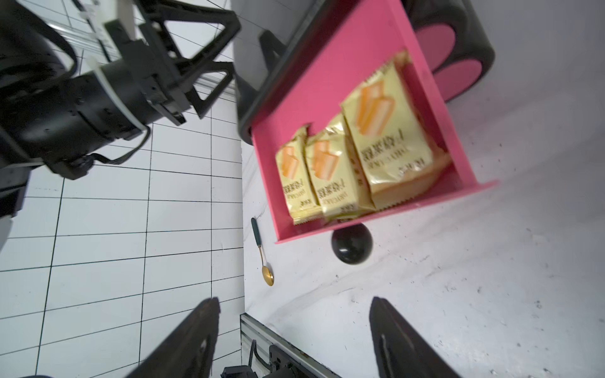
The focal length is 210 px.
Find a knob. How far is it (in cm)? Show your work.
Position in the image: (351, 244)
Edge pixels: (333, 250), (372, 240)
Span in pixels = sqrt((372 - 333)^2 + (250 - 240)^2) = 40 px
Real span: about 3.0 cm
Depth = focal length * real span / span in pixels = 210 * 3.0 / 40 = 15.8 cm
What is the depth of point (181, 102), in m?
0.208
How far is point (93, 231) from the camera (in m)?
0.500
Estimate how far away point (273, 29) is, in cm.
16.8
